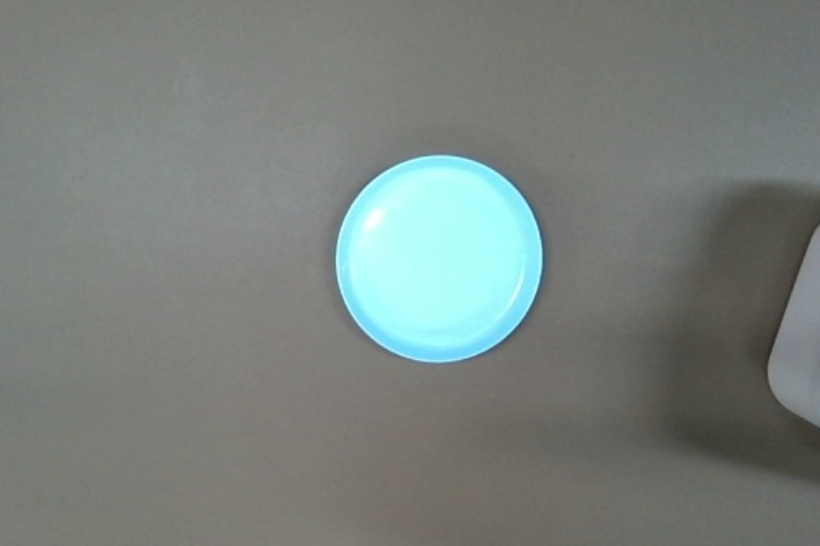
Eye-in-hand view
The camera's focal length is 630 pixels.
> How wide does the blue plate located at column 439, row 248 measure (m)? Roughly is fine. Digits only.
0.19
